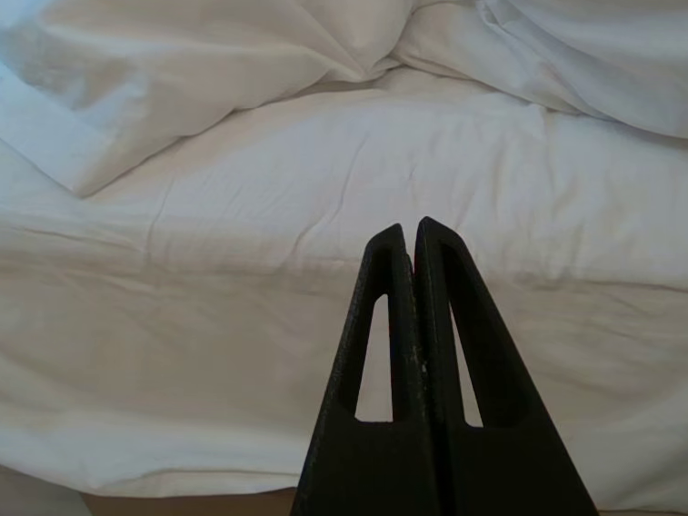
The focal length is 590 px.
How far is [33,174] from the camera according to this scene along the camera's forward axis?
46.1 centimetres

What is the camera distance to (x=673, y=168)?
41.6 centimetres

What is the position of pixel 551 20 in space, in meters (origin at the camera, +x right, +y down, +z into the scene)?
(0.170, -0.195, 0.483)

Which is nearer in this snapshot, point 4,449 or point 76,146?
point 76,146

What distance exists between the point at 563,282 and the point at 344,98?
0.805 feet

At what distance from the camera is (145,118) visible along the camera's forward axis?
1.450 feet

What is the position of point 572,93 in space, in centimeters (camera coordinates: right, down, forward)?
(18.9, -13.7, 48.9)

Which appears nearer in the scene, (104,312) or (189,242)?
(189,242)

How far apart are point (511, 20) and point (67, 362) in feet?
1.614

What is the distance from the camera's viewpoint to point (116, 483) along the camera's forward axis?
0.539m

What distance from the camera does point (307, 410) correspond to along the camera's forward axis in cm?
50.0

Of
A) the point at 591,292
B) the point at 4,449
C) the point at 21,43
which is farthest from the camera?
the point at 4,449

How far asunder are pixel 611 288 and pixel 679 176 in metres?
0.100

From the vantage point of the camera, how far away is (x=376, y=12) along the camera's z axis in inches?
20.79

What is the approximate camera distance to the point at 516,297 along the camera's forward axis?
399mm

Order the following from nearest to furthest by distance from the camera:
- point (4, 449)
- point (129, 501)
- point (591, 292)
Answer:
point (591, 292) < point (4, 449) < point (129, 501)

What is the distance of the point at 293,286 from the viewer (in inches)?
16.79

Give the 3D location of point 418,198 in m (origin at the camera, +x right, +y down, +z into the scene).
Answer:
(0.052, -0.042, 0.415)

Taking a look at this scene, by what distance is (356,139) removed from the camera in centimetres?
45.7

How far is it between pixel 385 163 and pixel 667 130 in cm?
21.5

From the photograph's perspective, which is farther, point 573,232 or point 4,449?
point 4,449

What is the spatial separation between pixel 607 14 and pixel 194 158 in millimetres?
338

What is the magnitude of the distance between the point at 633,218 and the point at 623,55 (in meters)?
0.149
